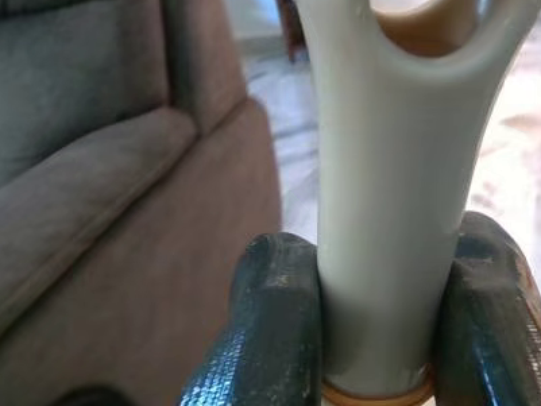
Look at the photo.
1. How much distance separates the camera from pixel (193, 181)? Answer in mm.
948 millimetres
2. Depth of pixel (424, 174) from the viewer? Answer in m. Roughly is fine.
0.06 metres
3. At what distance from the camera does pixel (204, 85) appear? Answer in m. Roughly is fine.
0.99 metres
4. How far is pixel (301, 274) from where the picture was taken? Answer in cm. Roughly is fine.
8 centimetres
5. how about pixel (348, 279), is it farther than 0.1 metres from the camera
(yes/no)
No
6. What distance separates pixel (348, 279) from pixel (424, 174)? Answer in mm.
19 millimetres
